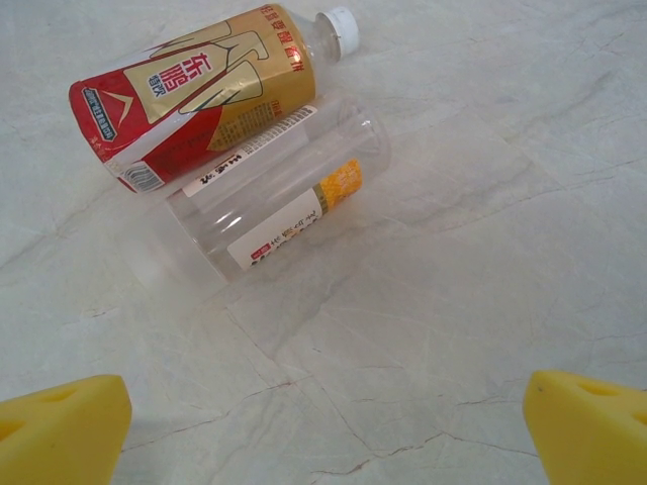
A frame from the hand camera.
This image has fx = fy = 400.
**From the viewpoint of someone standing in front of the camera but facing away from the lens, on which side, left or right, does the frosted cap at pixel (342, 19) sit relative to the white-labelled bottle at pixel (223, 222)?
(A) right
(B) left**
A

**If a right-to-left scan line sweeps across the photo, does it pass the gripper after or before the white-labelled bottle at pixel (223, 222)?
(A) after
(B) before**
B

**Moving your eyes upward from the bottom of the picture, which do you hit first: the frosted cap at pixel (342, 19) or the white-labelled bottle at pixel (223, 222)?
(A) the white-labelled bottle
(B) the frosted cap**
A

